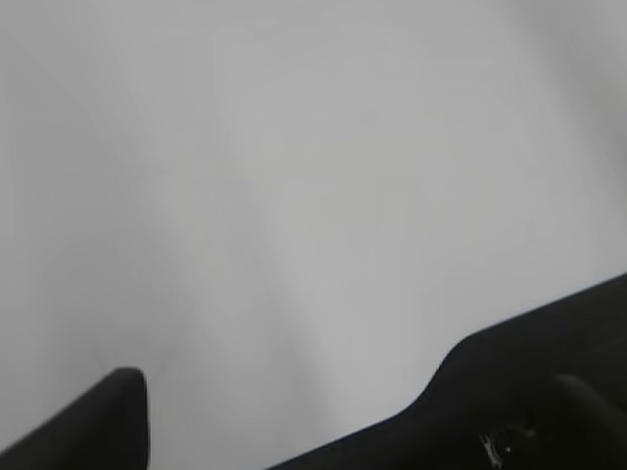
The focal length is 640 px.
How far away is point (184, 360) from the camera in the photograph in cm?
33.8

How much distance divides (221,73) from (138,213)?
0.346 ft

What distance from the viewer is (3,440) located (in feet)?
1.056

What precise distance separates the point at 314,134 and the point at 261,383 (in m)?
0.153

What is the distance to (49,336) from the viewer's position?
1.119 ft

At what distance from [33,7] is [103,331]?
224 mm

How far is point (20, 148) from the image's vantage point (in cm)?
38.3

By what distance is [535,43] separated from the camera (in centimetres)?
41.7

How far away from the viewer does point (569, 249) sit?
0.365 metres

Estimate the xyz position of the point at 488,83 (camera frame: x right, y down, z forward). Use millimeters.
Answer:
(112, -97, 405)

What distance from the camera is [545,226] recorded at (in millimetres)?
370

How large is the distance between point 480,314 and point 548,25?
20.8 cm

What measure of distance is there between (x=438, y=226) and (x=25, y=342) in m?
0.232

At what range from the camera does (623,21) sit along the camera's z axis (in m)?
0.426

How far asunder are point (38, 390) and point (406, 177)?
23.1cm

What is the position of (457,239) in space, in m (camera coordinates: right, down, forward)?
(0.083, 0.003, 0.366)

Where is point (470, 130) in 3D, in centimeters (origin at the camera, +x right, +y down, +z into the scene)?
(9.7, -6.5, 39.2)

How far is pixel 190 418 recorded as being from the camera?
32.7 centimetres
